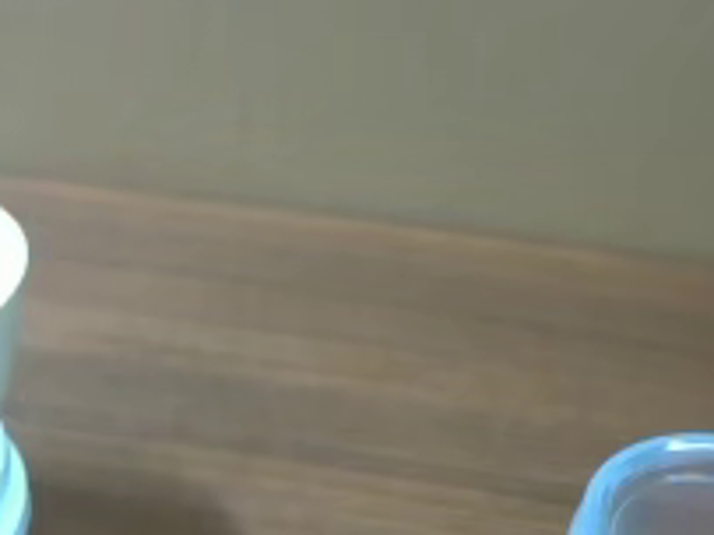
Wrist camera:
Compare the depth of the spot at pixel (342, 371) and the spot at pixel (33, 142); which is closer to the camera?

the spot at pixel (342, 371)

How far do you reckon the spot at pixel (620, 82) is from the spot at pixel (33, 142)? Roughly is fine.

approx. 34 cm

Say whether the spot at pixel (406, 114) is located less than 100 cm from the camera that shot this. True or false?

true

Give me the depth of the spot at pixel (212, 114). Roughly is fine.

approx. 66 cm

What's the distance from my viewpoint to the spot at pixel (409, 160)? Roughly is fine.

approx. 64 cm

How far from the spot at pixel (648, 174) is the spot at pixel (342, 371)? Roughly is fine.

approx. 22 cm

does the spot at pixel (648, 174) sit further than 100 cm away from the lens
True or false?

false

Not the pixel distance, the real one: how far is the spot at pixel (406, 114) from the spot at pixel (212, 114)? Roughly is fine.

approx. 11 cm

